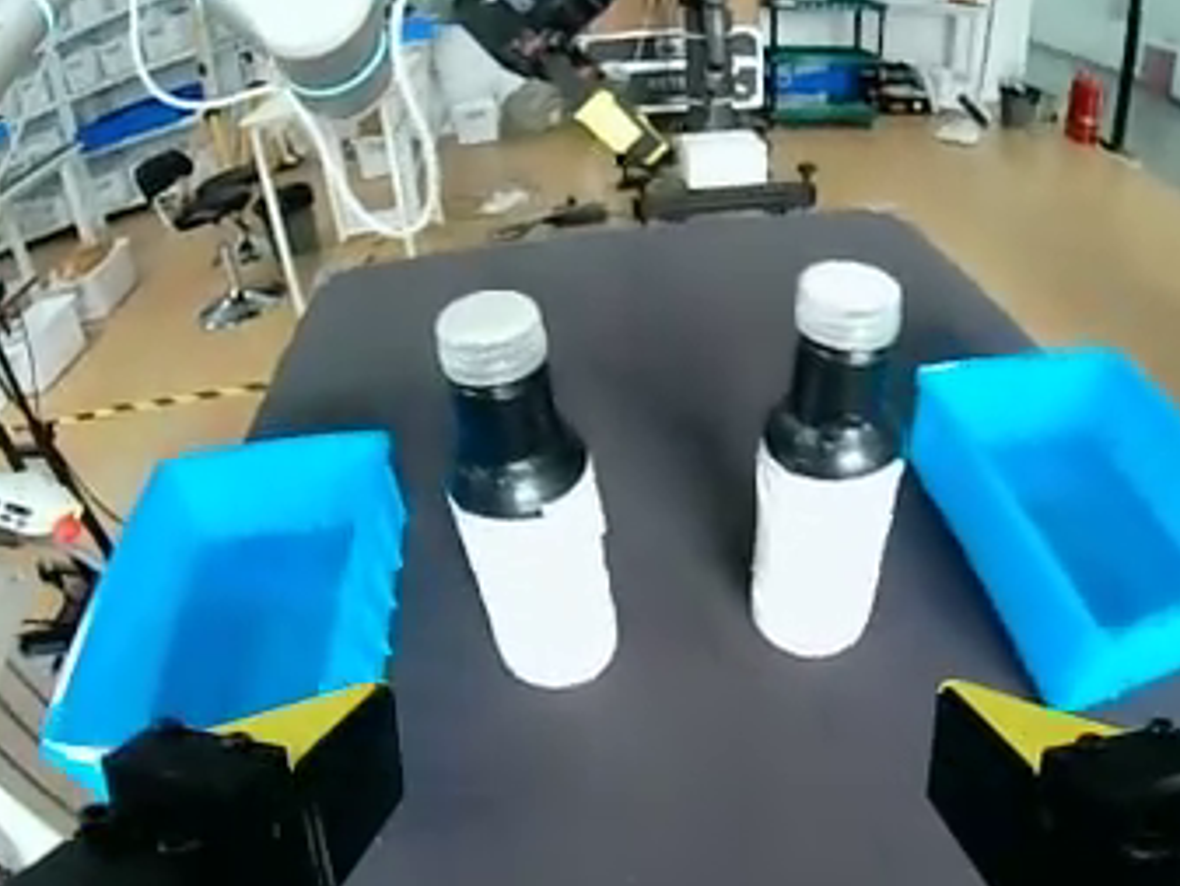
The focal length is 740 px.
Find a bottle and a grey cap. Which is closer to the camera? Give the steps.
Bottle: at (523, 492), depth: about 28.2 cm
Grey cap: at (495, 344), depth: about 25.4 cm
Compare the depths: 25.4 < 28.2
Closer: grey cap
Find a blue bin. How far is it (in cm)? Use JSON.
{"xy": [1132, 562], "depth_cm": 40.9}
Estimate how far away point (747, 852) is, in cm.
29.2
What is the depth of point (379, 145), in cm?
325.3
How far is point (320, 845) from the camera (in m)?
0.077
